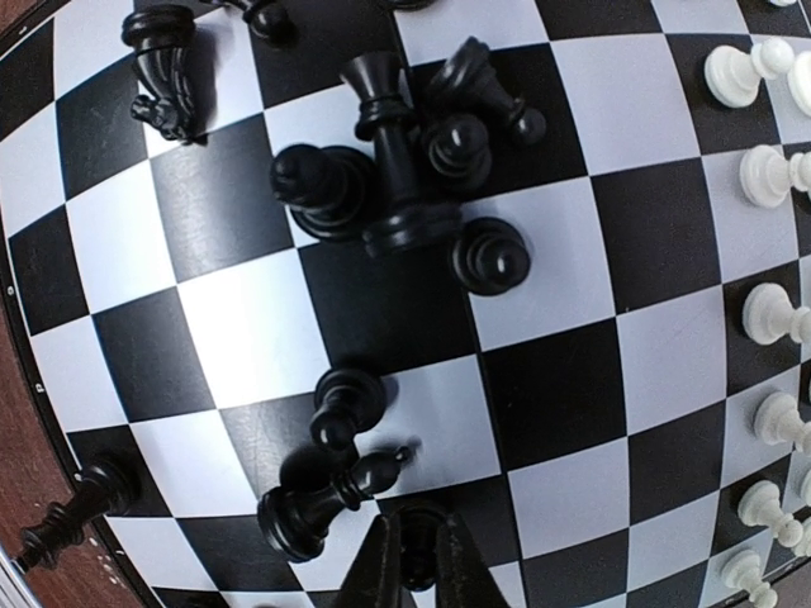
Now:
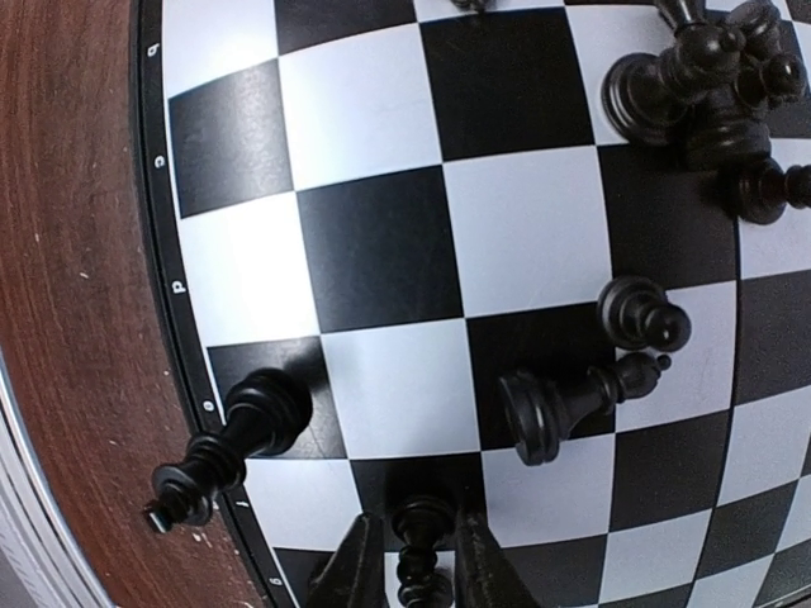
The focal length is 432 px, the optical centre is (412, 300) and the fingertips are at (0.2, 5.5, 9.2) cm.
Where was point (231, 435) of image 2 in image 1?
[74, 504]
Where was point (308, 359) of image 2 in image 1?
[127, 441]
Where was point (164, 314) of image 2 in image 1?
[35, 408]
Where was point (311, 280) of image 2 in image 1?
[113, 383]
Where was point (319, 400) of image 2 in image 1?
[142, 473]
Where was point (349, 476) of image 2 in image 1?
[178, 531]
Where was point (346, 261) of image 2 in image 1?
[131, 368]
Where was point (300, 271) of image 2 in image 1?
[106, 376]
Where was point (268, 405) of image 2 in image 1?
[102, 480]
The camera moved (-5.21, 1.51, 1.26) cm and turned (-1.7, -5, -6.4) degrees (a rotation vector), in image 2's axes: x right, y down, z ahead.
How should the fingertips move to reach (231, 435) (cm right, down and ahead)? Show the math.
Match in image 1: (74, 504)
Lens distortion: too large to triangulate
Depth ≈ 7.8 cm
Right of the camera ≈ -3.6 cm
Down from the camera ≈ 2.7 cm
From the fingertips = (right, down, depth) - fingertips = (-3.6, 2.7, 7.8) - (0.2, 5.5, 9.2) = (-3.8, -2.8, -1.4) cm
Is that point where the fingertips would close? no
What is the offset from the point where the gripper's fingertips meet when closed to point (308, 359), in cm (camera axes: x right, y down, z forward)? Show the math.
Match in image 1: (127, 441)
Lens distortion: too large to triangulate
Depth ≈ 9.4 cm
Right of the camera = (x - centre x) × depth / focal length = (308 - 412) × 9.4 / 432 = -2.3 cm
Down from the camera = (y - centre y) × depth / focal length = (359 - 300) × 9.4 / 432 = 1.3 cm
From the fingertips = (right, down, depth) - fingertips = (-2.3, 1.3, 9.4) - (0.2, 5.5, 9.2) = (-2.5, -4.2, 0.2) cm
Is that point where the fingertips would close? no
